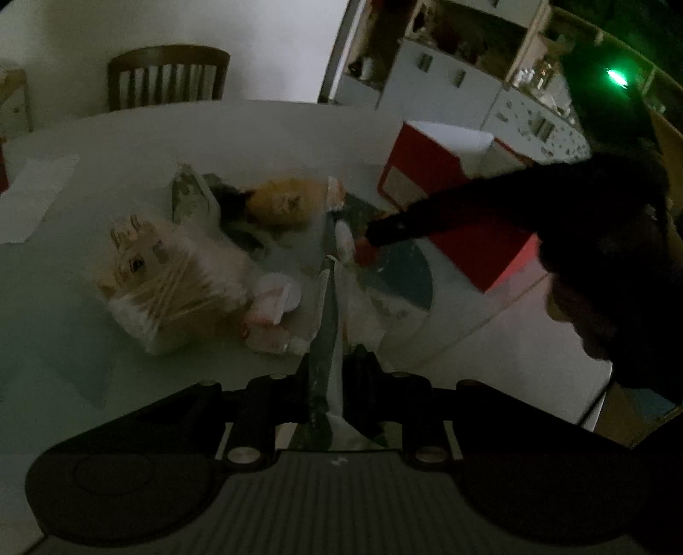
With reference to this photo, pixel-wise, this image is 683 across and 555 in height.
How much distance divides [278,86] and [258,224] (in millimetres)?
1210

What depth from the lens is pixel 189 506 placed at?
0.04 m

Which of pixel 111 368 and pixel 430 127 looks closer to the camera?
pixel 111 368

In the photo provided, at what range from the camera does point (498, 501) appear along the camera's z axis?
0.04 meters

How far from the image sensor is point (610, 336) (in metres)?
0.12

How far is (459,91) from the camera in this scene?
1887 millimetres

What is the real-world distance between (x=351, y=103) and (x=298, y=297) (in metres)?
3.07

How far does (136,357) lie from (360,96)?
3062 mm

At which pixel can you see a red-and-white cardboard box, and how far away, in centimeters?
(444, 170), 34.2 centimeters

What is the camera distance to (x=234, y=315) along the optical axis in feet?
0.69

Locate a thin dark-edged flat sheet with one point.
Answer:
(326, 316)

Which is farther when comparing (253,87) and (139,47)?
(253,87)

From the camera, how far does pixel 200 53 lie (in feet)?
2.76

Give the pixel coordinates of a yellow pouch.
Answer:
[283,200]

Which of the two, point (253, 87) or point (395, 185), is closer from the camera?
point (395, 185)

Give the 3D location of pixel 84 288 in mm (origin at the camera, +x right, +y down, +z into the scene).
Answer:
(-214, 4, 206)

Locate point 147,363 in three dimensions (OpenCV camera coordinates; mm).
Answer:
(-135, 55, 192)

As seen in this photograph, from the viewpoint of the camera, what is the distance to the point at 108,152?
0.33 m

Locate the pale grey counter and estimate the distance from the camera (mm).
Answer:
[86,341], 181 mm

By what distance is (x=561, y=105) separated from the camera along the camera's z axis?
5.034ft

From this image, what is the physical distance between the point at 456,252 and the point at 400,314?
12.8 cm
